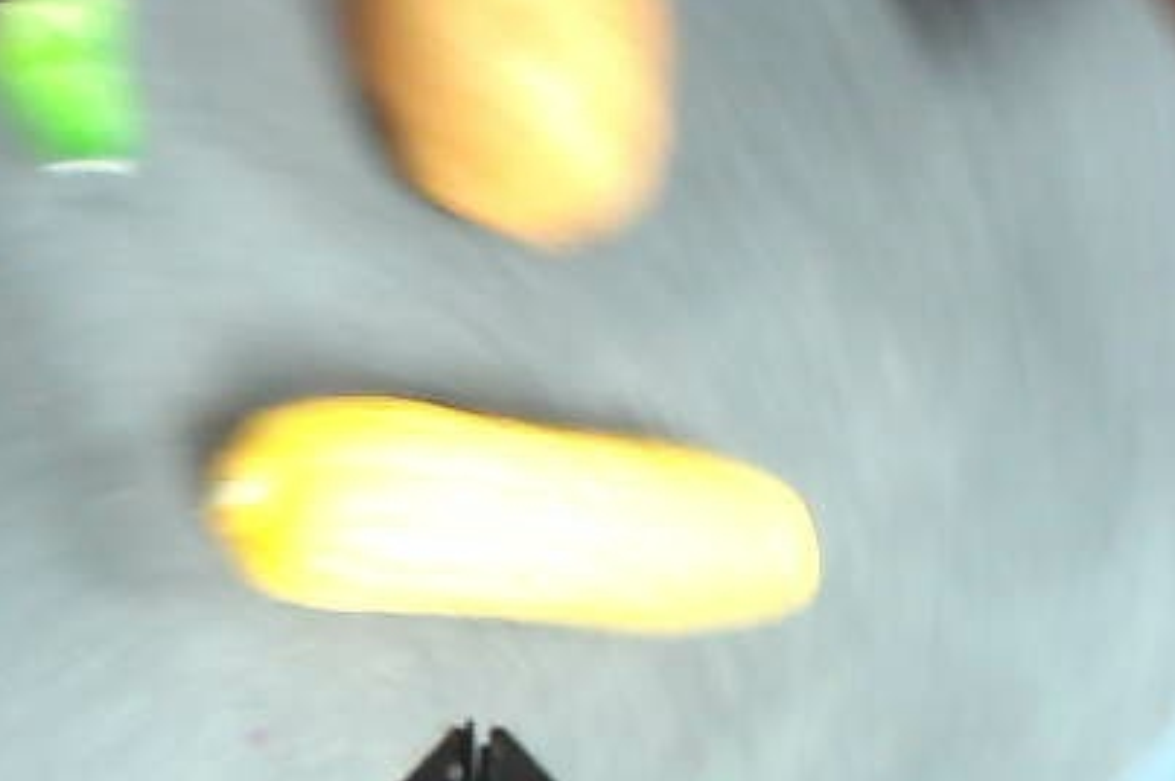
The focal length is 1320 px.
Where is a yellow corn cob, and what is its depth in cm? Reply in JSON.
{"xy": [348, 502], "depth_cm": 23.8}
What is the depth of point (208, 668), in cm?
26.1
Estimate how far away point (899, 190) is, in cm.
35.1
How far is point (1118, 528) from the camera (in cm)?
36.9
